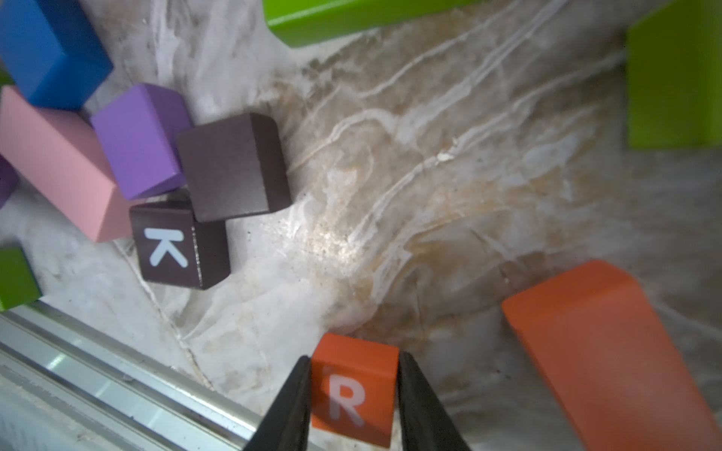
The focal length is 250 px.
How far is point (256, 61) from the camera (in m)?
0.086
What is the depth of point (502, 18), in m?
0.067
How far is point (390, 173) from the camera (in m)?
0.083
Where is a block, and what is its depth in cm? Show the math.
Location: (231, 155)
Edge pixels: (186, 177), (283, 158)
Apparent size = √((283 - 186)² + (177 - 158)²) = 99 px
Physical size ≈ 3.2 cm
Distance = focal length × physical size / apparent size = 250 × 3.2 / 99 = 8.1 cm
